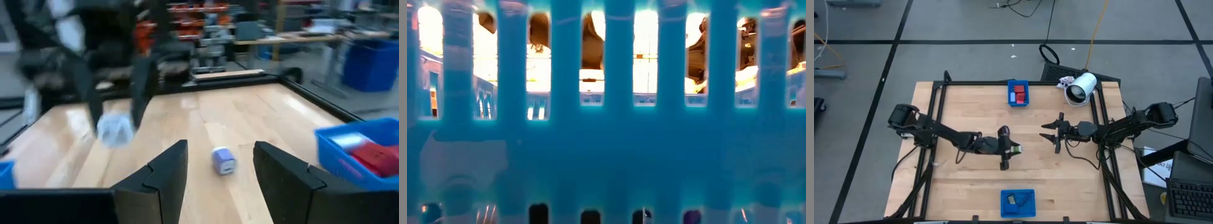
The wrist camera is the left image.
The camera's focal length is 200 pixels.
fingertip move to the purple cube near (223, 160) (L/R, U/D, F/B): 1 inch right, then 5 inches down, then 7 inches forward
